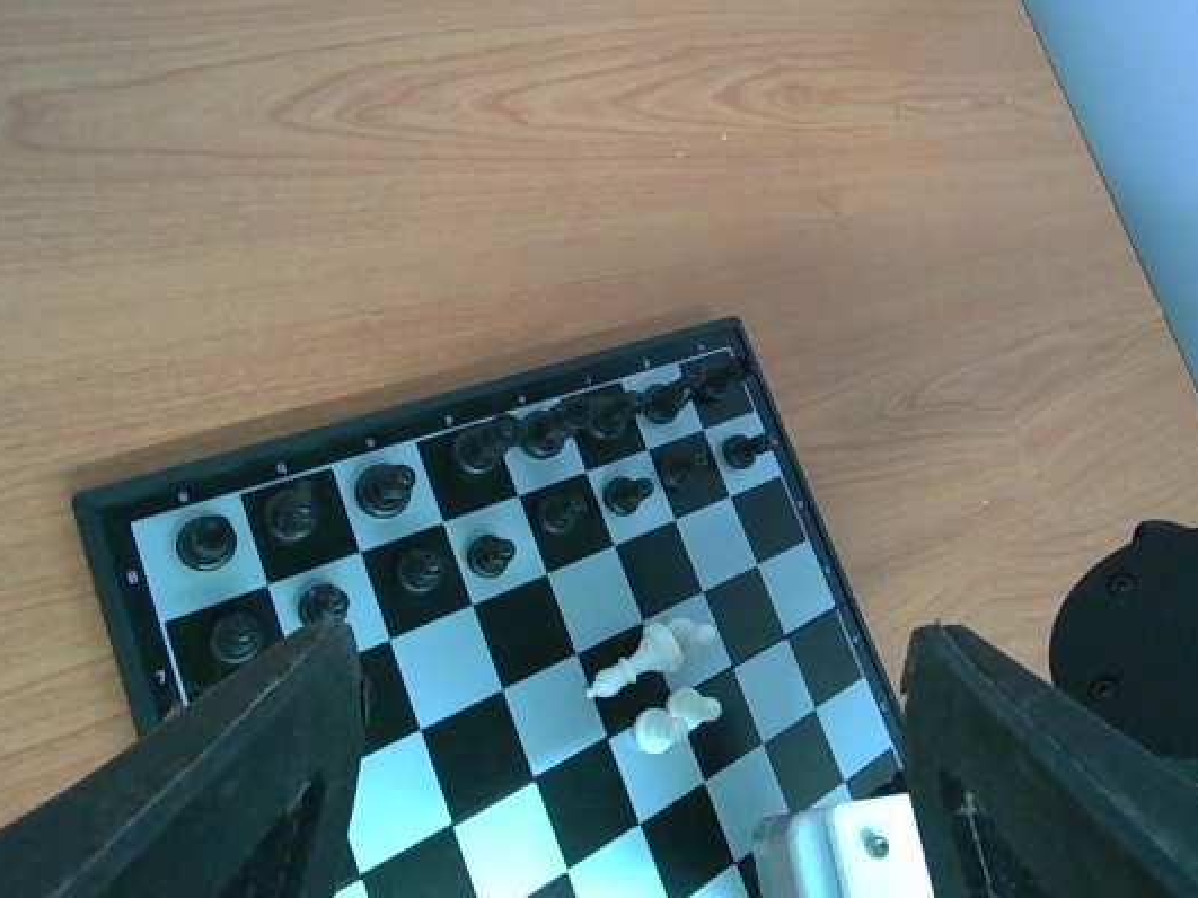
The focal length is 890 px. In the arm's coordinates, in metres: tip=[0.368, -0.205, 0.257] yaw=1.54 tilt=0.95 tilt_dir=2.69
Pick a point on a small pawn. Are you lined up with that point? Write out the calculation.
Small pawn: at (738, 452)
Going straight down, the gripper lands at: (271, 716)
Offset right in the image ≈ 0.178 m
Offset up in the image ≈ 0.112 m
Image right, in the arm's axes = (cos(yaw), sin(yaw)) = (cos(1.54), sin(1.54)) = (0.031, 1.000)
Image up, in the arm's axes = (-sin(yaw), cos(yaw)) = (-1.000, 0.031)
Move = offset right × image right + offset up × image up = 0.178 × (0.031, 1.000) + 0.112 × (-1.000, 0.031) = (-0.106, 0.181) m
New position = tip + move = (0.368, -0.205) + (-0.106, 0.181) = (0.262, -0.024) m
Distance to move = √((-0.106)² + 0.181²) = 0.210 m
Lined up (within 0.02 m)? 0.210 ≥ 0.02, so no
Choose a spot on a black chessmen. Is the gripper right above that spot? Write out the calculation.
Black chessmen: at (208, 538)
Going straight down, the gripper lands at: (271, 716)
Offset right in the image ≈ -0.030 m
Offset up in the image ≈ 0.052 m
Image right, in the arm's axes = (cos(yaw), sin(yaw)) = (cos(1.54), sin(1.54)) = (0.031, 1.000)
Image up, in the arm's axes = (-sin(yaw), cos(yaw)) = (-1.000, 0.031)
Move = offset right × image right + offset up × image up = -0.030 × (0.031, 1.000) + 0.052 × (-1.000, 0.031) = (-0.053, -0.028) m
New position = tip + move = (0.368, -0.205) + (-0.053, -0.028) = (0.315, -0.233) m
Distance to move = √((-0.053)² + (-0.028)²) = 0.060 m
Lined up (within 0.02 m)? 0.060 ≥ 0.02, so no
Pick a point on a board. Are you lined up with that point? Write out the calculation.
Board: at (508, 784)
Going straight down, the gripper lands at: (271, 716)
Offset right in the image ≈ 0.079 m
Offset up in the image ≈ -0.021 m
Image right, in the arm's axes = (cos(yaw), sin(yaw)) = (cos(1.54), sin(1.54)) = (0.031, 1.000)
Image up, in the arm's axes = (-sin(yaw), cos(yaw)) = (-1.000, 0.031)
Move = offset right × image right + offset up × image up = 0.079 × (0.031, 1.000) + (-0.021) × (-1.000, 0.031) = (0.023, 0.078) m
New position = tip + move = (0.368, -0.205) + (0.023, 0.078) = (0.391, -0.127) m
Distance to move = √(0.023² + 0.078²) = 0.081 m
Lined up (within 0.02 m)? 0.081 ≥ 0.02, so no
